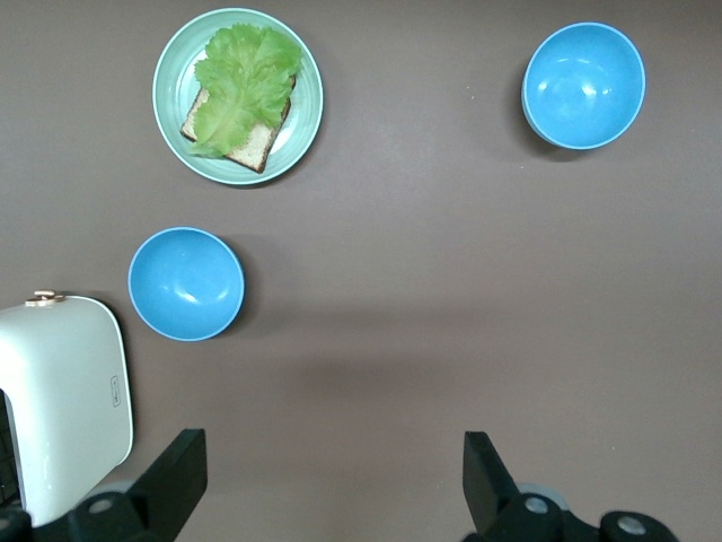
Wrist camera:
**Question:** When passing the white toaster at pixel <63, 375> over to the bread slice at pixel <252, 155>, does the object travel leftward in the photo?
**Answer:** No.

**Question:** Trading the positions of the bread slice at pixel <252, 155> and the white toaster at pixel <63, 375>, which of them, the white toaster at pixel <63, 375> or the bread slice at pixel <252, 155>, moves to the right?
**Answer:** The white toaster.

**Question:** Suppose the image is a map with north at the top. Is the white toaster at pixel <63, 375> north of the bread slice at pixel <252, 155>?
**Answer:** No.

